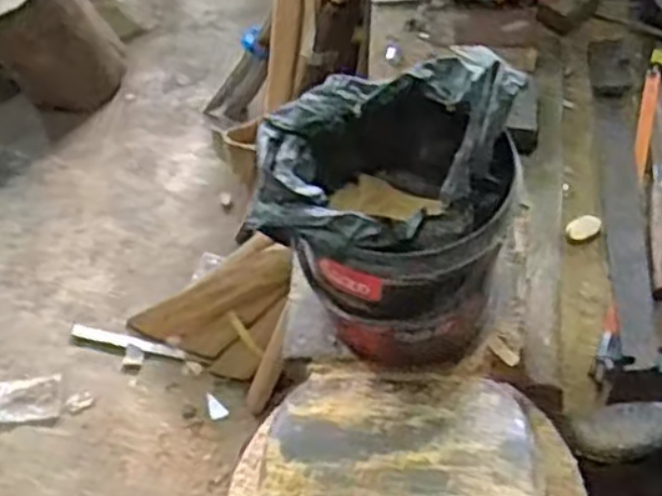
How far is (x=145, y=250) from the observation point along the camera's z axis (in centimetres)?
169.1

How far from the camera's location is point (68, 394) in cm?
151.6

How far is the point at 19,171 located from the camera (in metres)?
1.883

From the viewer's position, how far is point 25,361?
61.96 inches

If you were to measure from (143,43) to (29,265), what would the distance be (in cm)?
63.0

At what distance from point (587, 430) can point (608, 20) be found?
448 mm

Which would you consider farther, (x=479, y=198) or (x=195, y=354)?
(x=195, y=354)

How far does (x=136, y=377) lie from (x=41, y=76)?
0.765 m

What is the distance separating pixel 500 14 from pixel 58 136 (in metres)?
1.298

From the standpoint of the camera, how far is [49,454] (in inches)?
57.47

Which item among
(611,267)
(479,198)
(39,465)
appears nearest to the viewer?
(479,198)

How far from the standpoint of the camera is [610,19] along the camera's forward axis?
0.879 meters

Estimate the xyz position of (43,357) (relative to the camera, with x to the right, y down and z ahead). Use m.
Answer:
(-0.510, 0.196, 1.564)

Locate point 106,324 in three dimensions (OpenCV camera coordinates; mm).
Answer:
(-410, 141, 1606)

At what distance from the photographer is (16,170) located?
188.3cm

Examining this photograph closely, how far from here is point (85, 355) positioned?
1.555 m

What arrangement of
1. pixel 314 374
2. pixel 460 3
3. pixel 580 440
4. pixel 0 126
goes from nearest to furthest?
1. pixel 314 374
2. pixel 580 440
3. pixel 460 3
4. pixel 0 126

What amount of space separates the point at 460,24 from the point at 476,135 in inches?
20.07

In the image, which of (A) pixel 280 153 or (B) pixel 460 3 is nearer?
(A) pixel 280 153

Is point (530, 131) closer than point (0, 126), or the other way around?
point (530, 131)

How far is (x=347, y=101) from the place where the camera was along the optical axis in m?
0.484

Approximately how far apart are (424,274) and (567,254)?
0.362m

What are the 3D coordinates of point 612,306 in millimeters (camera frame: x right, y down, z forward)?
(242, 50, 716)
